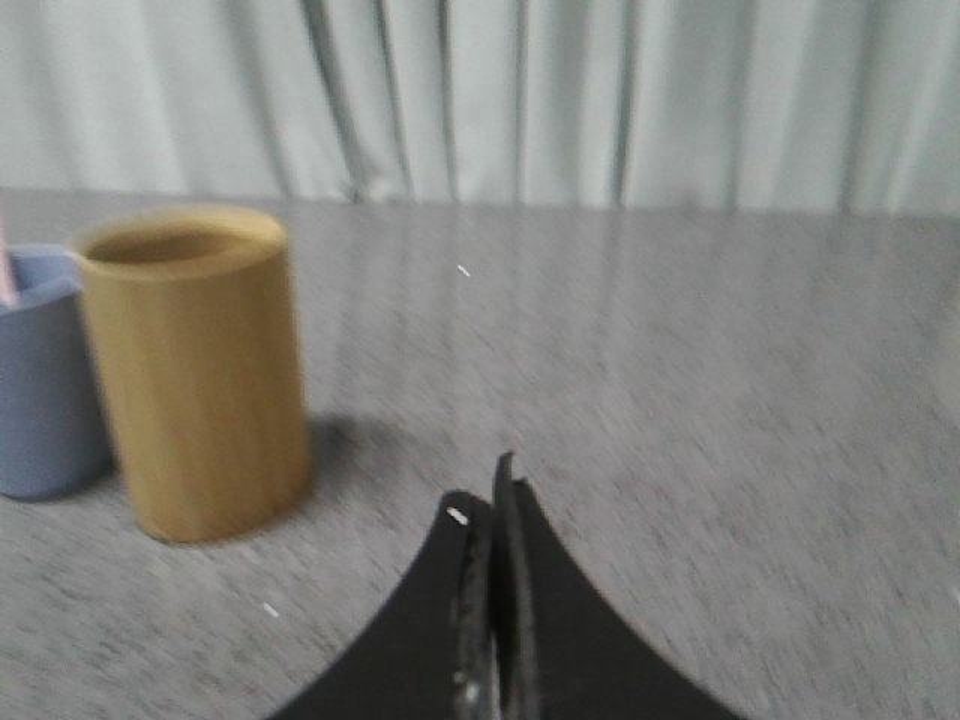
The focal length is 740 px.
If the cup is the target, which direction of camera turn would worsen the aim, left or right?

Right

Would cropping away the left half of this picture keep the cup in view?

No

